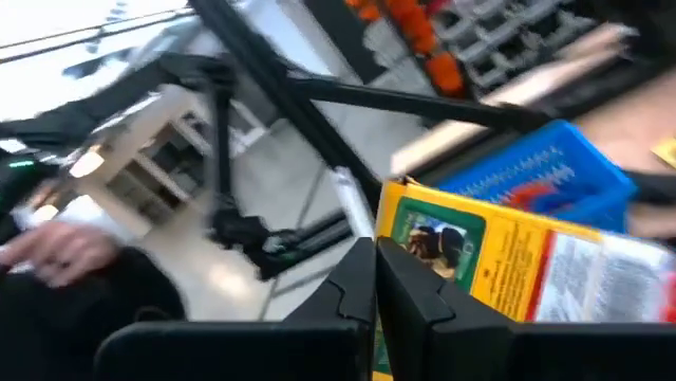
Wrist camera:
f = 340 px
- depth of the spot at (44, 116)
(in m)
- 0.462 m
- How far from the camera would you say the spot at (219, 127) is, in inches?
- 22.3 in
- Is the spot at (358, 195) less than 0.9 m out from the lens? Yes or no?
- yes
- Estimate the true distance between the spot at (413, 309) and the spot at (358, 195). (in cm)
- 39.1 cm
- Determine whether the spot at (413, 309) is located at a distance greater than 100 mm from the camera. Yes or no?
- no
